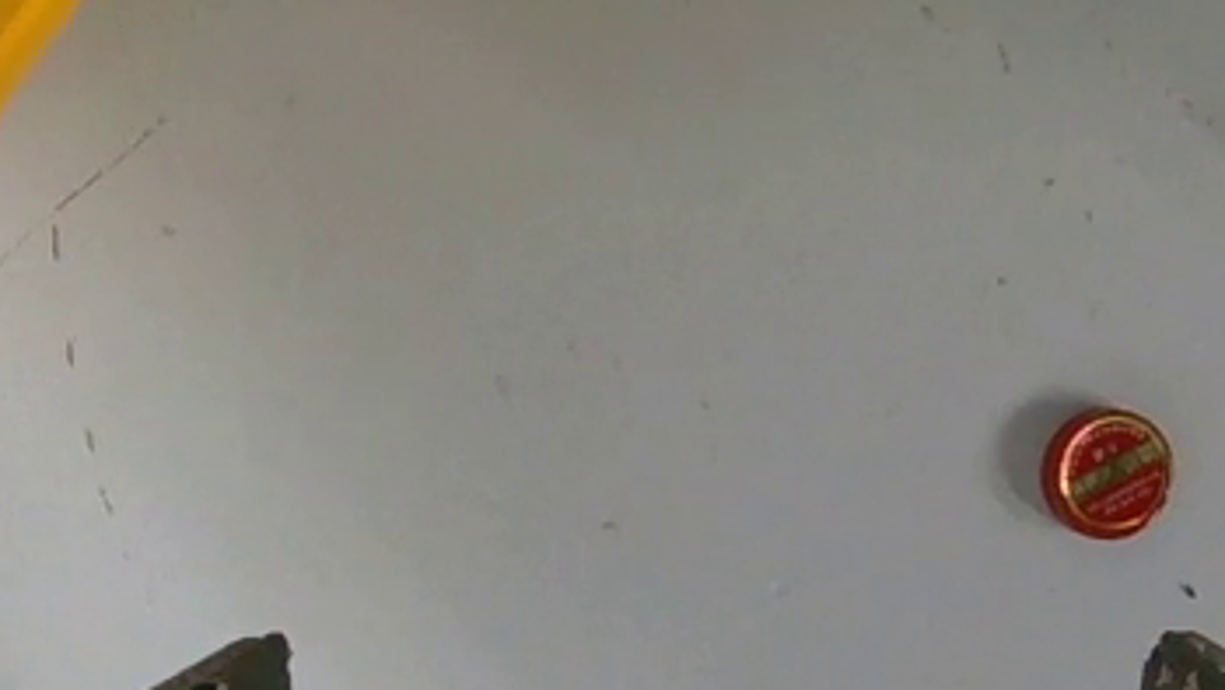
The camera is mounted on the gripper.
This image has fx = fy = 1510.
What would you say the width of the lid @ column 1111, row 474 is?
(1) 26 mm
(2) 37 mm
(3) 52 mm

(1) 26 mm

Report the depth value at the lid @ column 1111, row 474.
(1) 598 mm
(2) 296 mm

(2) 296 mm

